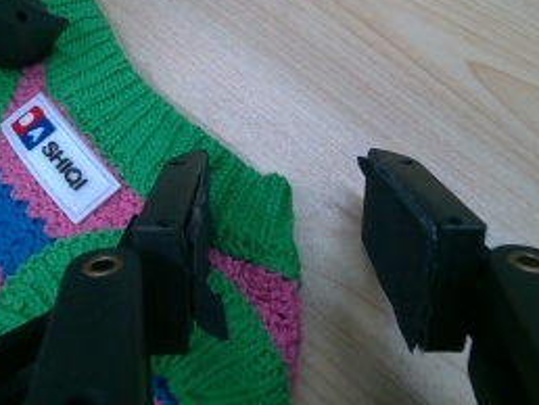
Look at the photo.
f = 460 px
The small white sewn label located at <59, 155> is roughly 0.014 meters across.
